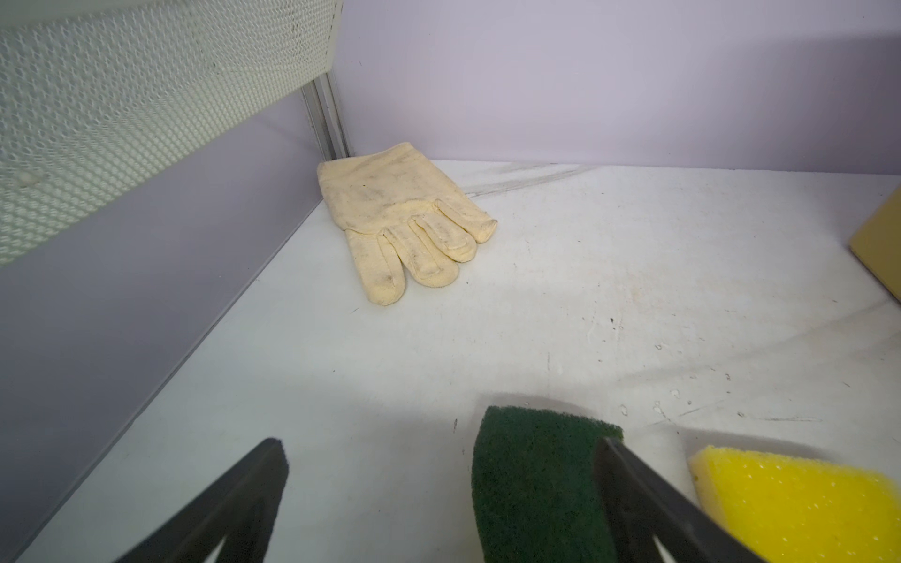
(1) what in-plane offset gets the end effector aligned with the green-topped sponge @ 539,513 in the wrist cam view
Solution: Right: 4.1 cm and down: 5.7 cm.
(2) In the end effector's frame, what displacement reaches the yellow sponge @ 802,509?
Solution: Right: 14.7 cm, down: 5.0 cm and forward: 1.3 cm.
(3) Left or right of the claw is the cream glove?
Solution: Left.
(4) With 3 cm more along my pointing direction, would I still be short of the green-topped sponge @ 539,513?
Solution: Nope.
(5) tcp to the cream glove along the approach axis, how far
Solution: 24.9 cm.
